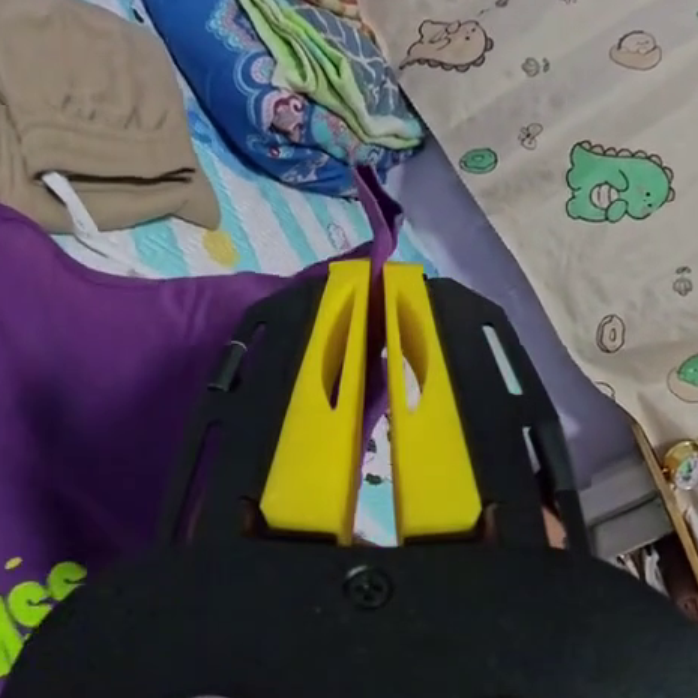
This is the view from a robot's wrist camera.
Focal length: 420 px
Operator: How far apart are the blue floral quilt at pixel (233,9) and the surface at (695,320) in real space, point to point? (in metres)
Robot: ~1.239 m
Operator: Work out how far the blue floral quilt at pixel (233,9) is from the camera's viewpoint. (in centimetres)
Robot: About 57.3 cm.
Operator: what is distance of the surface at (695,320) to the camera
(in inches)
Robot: About 32.7 in from the camera.
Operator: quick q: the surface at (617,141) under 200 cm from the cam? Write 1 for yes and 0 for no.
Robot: 1
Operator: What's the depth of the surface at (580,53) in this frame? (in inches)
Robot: Approximately 28.9 in.
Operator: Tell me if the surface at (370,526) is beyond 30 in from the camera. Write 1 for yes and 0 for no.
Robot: 0
